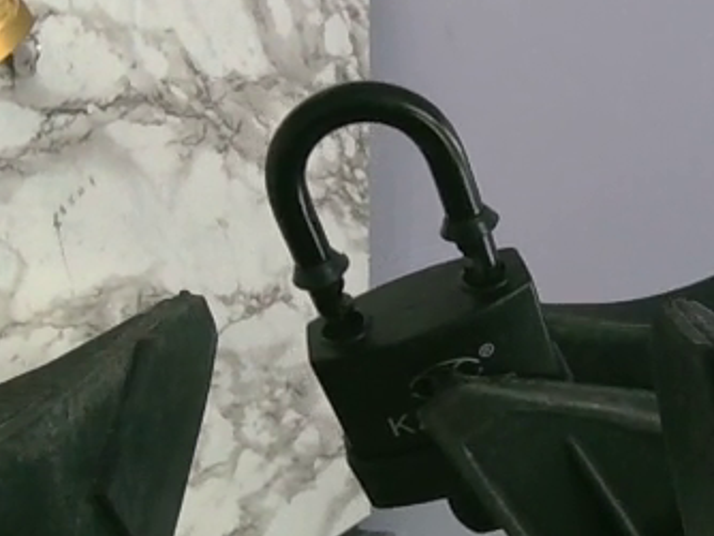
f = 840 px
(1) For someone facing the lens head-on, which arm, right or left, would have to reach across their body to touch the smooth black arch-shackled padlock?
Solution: Right
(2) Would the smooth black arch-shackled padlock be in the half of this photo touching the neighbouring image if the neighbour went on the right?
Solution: Yes
